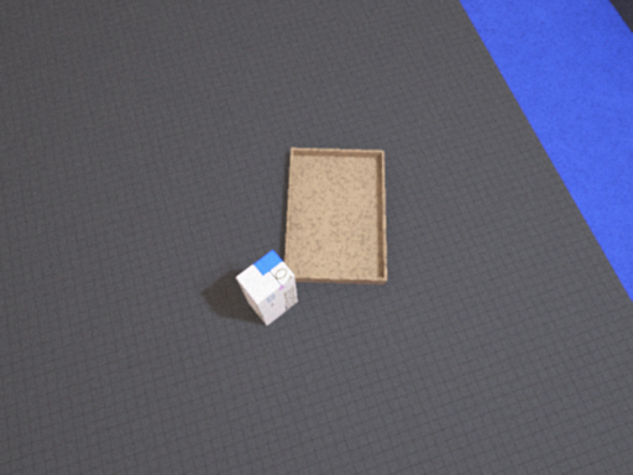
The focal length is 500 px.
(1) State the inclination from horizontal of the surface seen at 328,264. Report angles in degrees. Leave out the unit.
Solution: 0
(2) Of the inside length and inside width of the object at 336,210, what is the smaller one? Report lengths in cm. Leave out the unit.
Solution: 12
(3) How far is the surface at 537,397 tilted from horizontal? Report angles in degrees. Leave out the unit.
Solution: 0
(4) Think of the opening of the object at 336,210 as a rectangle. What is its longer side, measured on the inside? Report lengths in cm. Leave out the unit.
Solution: 18
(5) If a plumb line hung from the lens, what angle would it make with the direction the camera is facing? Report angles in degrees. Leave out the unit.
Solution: 21
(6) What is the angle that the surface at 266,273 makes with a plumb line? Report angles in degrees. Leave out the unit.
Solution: 90
